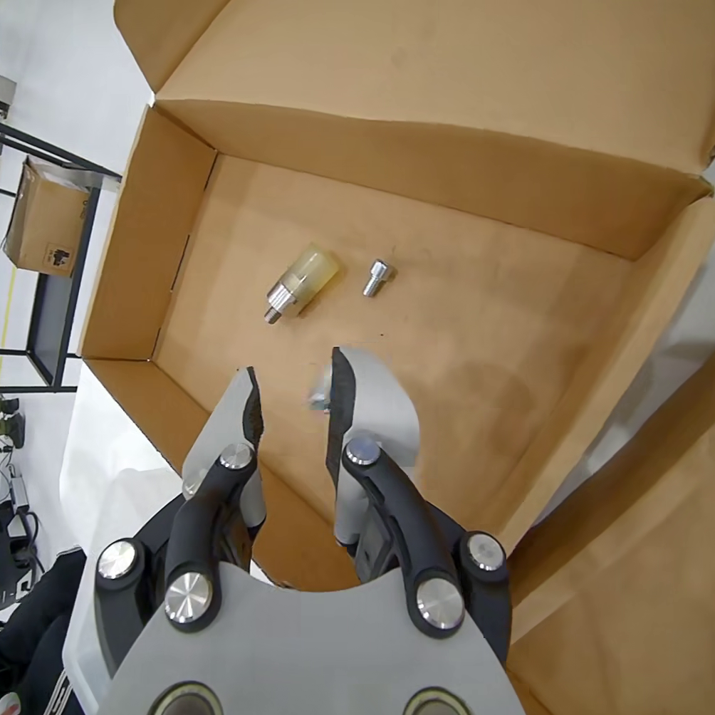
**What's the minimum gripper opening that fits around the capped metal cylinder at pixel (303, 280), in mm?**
26

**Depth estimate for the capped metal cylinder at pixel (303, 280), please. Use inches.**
8.9

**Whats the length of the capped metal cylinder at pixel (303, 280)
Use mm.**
64

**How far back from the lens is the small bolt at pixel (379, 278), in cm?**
20.4

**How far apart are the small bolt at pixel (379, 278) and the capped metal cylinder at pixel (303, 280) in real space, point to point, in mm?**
52

